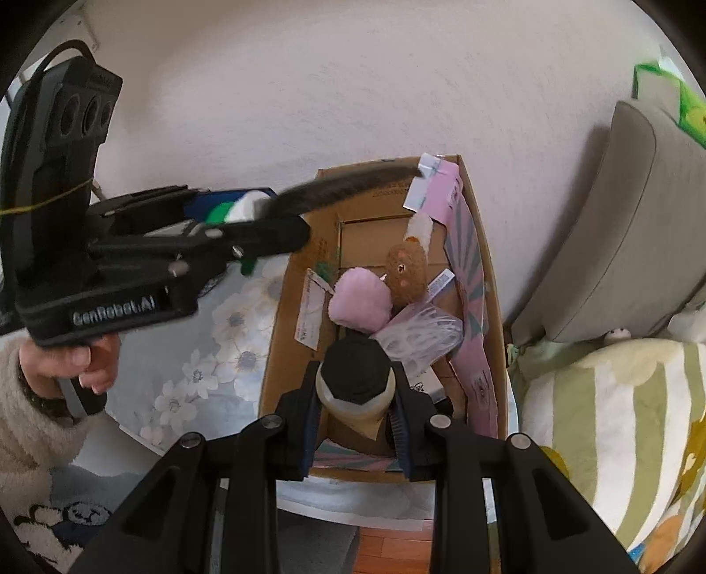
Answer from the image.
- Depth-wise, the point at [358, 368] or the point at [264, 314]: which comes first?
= point at [358, 368]
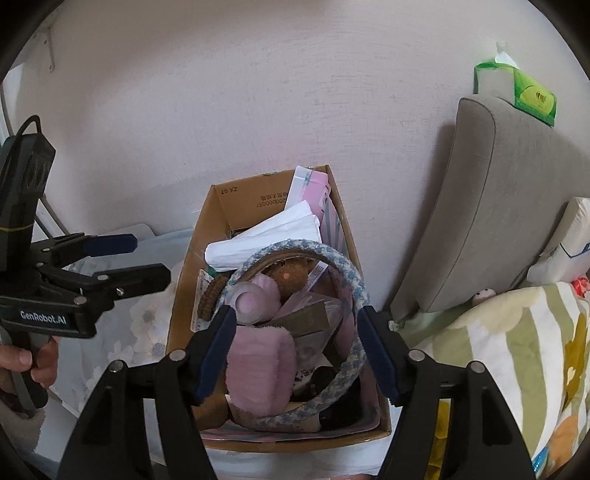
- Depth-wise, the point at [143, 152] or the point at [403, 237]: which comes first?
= point at [143, 152]
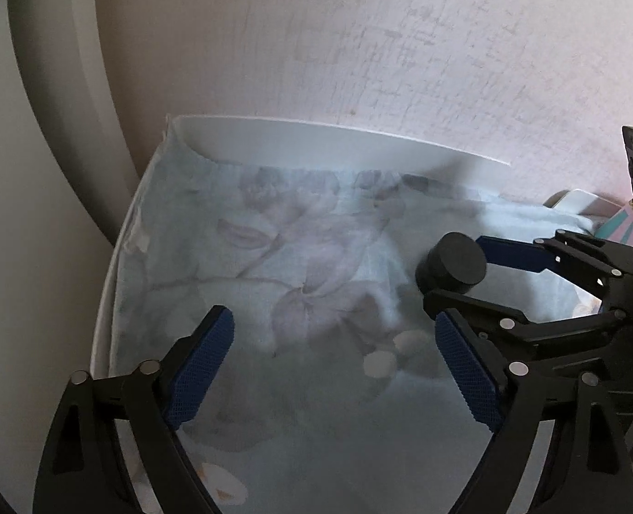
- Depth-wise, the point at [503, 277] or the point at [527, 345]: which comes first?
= point at [527, 345]
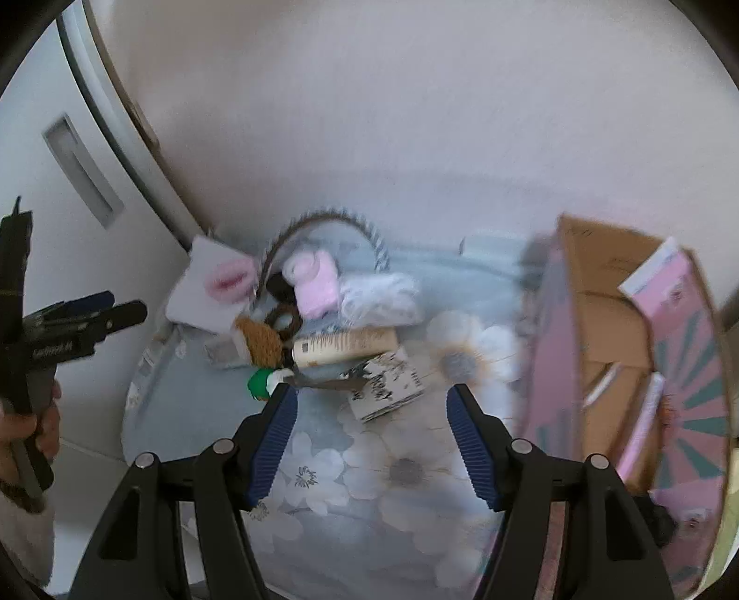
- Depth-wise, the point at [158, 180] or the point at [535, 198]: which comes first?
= point at [535, 198]
